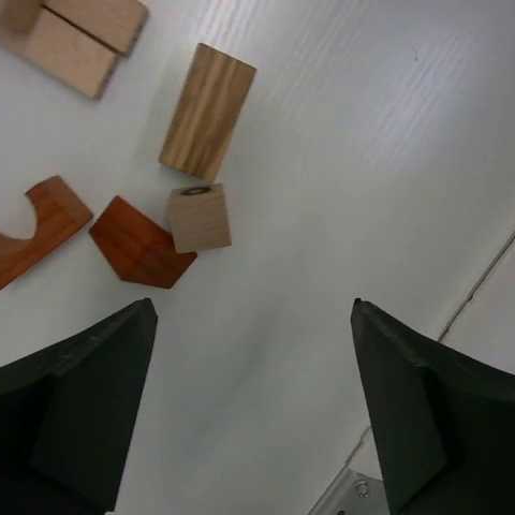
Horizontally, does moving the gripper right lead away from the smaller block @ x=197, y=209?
yes
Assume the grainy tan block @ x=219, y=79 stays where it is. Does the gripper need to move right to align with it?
no
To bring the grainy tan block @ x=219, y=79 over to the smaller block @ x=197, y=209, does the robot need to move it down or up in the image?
down
